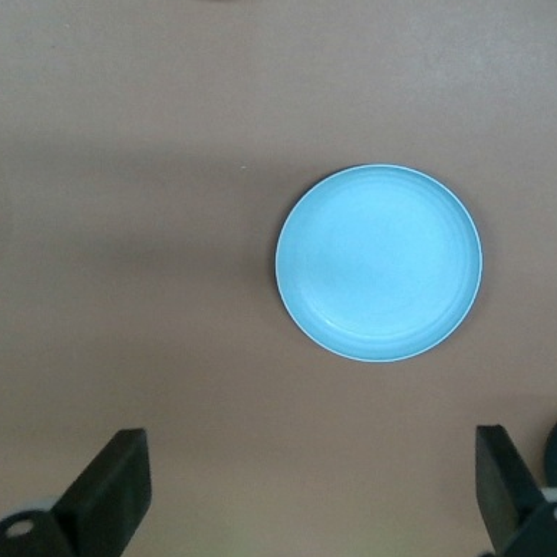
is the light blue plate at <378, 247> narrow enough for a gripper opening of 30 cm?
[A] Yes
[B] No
[A] Yes
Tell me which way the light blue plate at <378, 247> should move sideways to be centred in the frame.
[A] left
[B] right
[A] left
